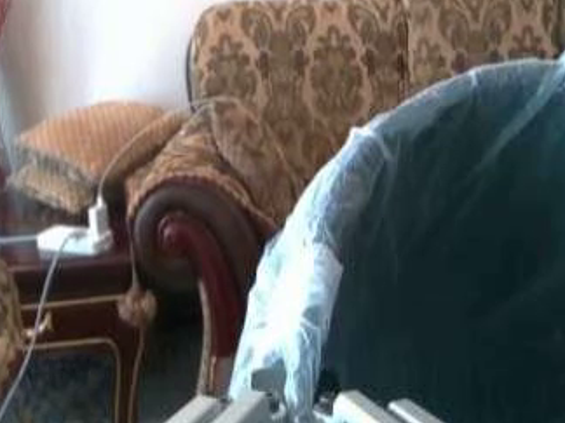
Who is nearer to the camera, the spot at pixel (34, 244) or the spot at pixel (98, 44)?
spot at pixel (34, 244)
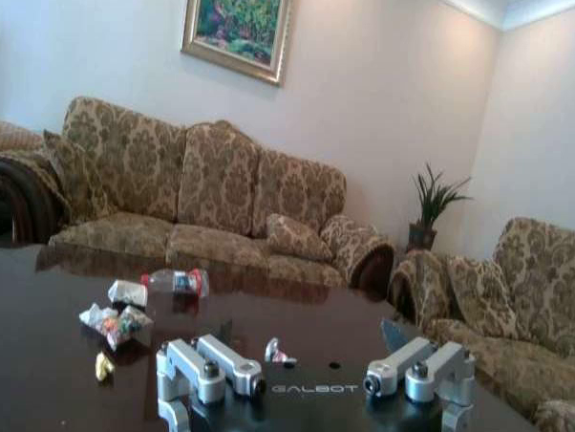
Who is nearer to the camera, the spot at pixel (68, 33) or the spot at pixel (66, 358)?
spot at pixel (66, 358)
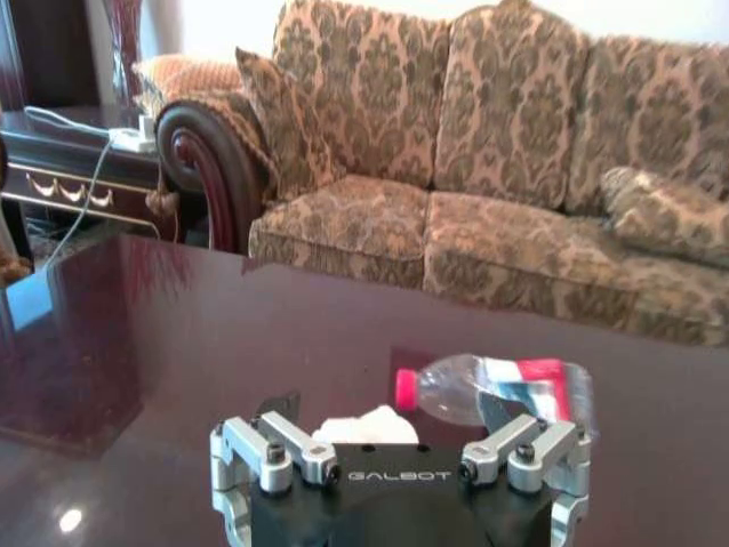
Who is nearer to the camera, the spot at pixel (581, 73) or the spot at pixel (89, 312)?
spot at pixel (89, 312)
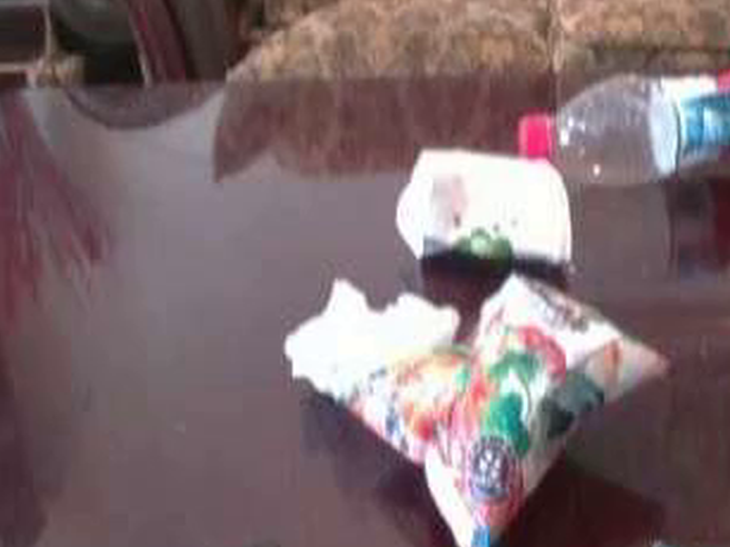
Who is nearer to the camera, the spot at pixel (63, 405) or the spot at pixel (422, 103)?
spot at pixel (63, 405)
